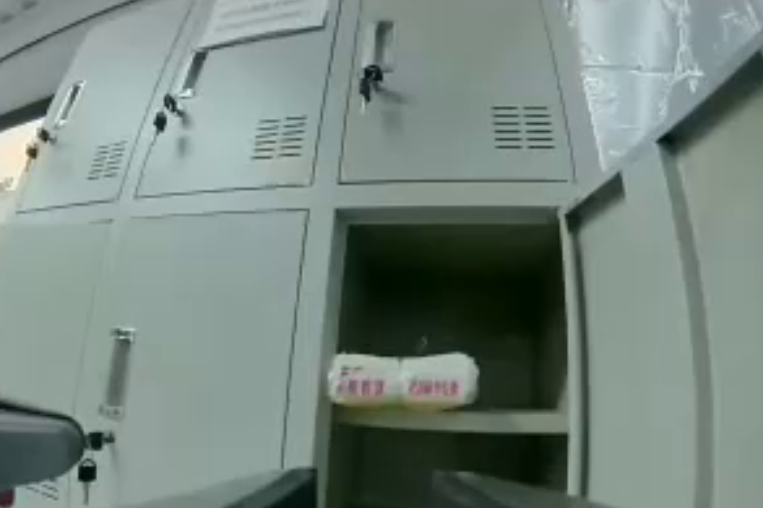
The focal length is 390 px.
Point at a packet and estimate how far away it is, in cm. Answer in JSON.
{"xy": [415, 379], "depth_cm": 35.3}
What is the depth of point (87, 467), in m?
0.346
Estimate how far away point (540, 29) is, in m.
0.460
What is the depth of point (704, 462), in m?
0.180
